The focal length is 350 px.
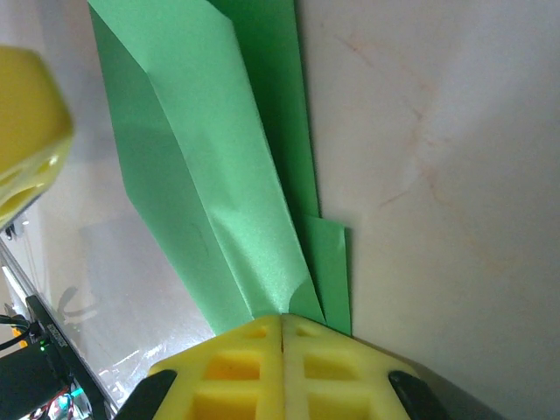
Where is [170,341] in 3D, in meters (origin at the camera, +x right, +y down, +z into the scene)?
(-0.050, 0.061, 0.157)

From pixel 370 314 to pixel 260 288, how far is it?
32 mm

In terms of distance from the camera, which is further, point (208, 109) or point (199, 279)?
point (199, 279)

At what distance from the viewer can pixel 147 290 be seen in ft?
0.523

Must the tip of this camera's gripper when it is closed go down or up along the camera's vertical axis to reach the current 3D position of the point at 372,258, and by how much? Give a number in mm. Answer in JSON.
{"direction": "up", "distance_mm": 24}

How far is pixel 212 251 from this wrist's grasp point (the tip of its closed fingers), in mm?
34

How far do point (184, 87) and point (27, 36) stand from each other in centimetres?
15.4

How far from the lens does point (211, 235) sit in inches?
4.23

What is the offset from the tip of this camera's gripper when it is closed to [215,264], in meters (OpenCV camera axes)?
(-0.021, -0.016, 0.016)

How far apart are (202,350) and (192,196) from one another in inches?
2.03

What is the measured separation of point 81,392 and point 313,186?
350 millimetres

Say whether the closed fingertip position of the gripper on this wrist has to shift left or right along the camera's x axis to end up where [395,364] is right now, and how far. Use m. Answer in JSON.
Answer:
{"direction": "right", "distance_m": 0.021}

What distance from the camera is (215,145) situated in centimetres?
9.0

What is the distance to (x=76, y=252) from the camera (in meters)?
0.230

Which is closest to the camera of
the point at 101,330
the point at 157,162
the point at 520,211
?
the point at 520,211

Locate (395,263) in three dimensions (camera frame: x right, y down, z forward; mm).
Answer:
(23, 10, 67)

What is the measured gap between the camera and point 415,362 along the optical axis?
0.070 metres

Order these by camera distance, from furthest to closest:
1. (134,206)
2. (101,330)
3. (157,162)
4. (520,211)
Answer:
(101,330), (134,206), (157,162), (520,211)

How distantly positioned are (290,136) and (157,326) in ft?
0.420

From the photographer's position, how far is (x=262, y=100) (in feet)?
0.253

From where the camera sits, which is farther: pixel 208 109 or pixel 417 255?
pixel 208 109

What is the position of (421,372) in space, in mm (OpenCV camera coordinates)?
(29, 33, 69)

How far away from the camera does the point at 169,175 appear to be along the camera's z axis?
0.116 metres

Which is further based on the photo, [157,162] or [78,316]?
[78,316]

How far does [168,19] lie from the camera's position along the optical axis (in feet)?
0.286

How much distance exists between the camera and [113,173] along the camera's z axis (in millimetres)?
151

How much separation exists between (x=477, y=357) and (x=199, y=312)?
9.5 centimetres
